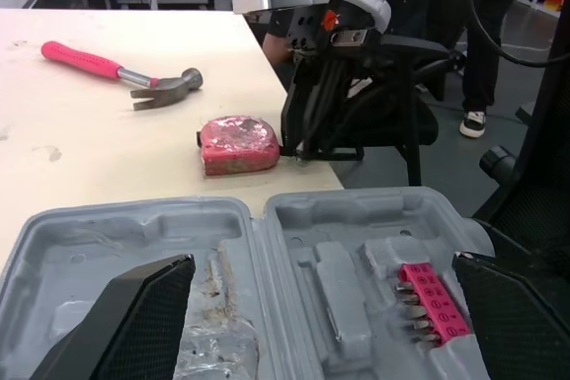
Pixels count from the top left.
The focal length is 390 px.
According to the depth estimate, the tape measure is 29 centimeters from the camera.
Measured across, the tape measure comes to 6 centimeters.
